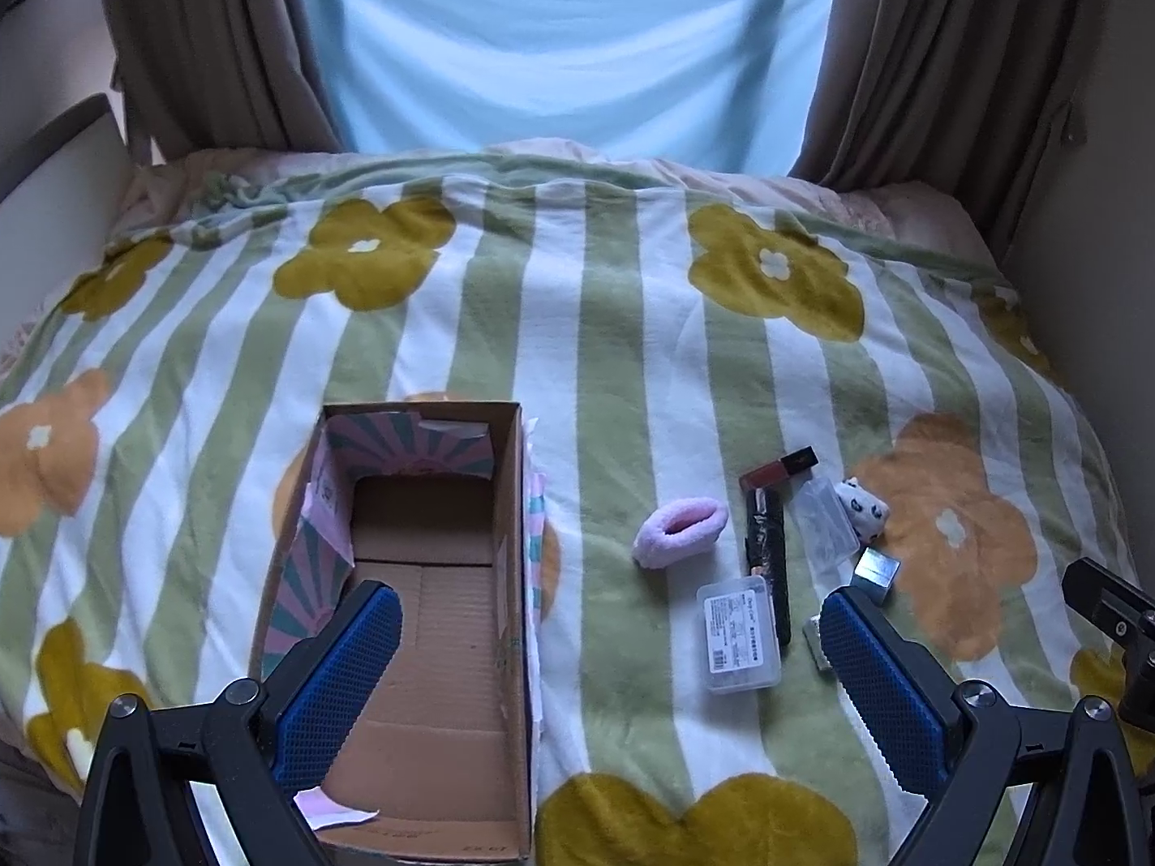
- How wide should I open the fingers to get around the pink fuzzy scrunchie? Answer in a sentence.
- I'd put it at 4.6cm.
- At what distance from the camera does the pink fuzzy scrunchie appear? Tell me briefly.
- Somewhere near 39.2cm.
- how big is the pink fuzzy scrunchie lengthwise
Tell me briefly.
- Estimated 8.5cm.
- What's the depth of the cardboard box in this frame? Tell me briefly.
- 41.9cm or so.
